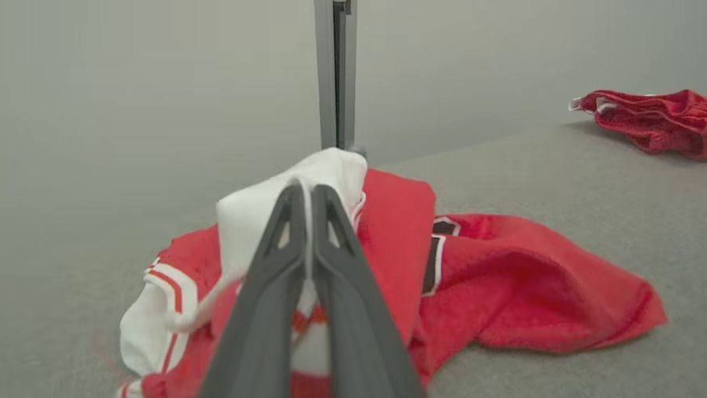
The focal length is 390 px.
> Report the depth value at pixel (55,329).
240 mm
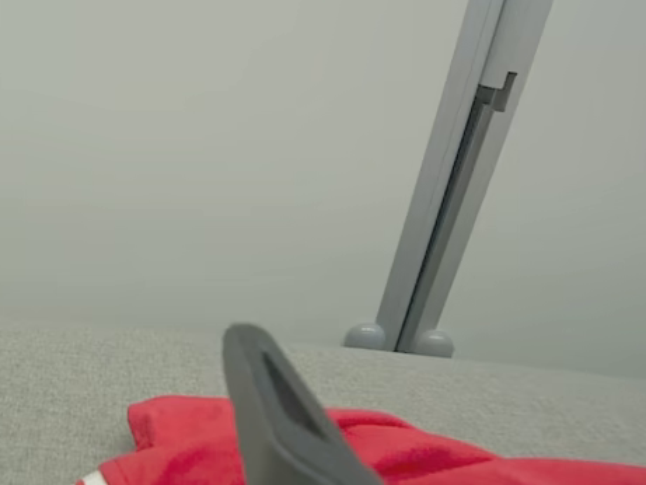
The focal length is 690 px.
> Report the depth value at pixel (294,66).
652 mm
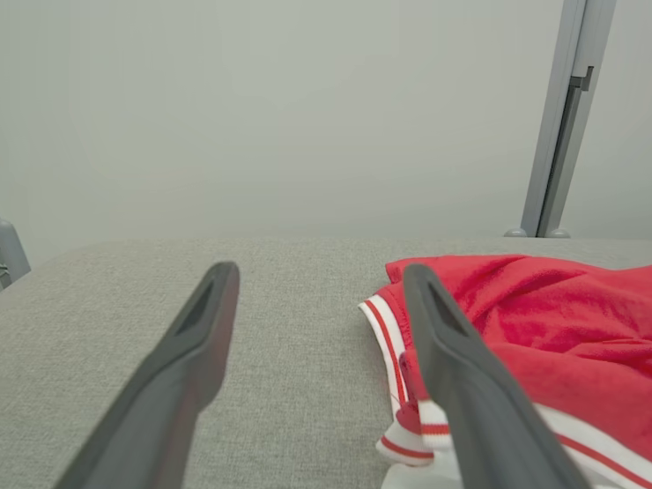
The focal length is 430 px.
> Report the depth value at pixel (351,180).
741 mm
